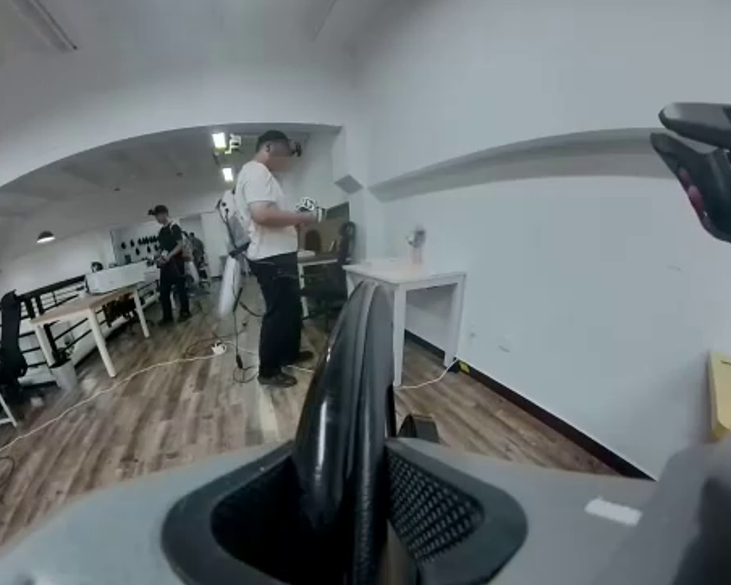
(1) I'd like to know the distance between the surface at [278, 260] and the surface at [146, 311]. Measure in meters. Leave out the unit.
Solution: 4.70
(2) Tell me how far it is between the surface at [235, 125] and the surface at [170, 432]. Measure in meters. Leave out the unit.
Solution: 2.62
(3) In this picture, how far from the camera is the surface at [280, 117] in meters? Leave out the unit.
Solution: 2.05
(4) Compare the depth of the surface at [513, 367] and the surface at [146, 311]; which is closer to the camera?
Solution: surface at [513, 367]
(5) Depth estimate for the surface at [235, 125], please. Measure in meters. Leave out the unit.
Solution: 1.92
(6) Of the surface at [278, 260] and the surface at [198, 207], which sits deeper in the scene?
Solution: surface at [198, 207]
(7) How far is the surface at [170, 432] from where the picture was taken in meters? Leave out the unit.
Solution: 1.10
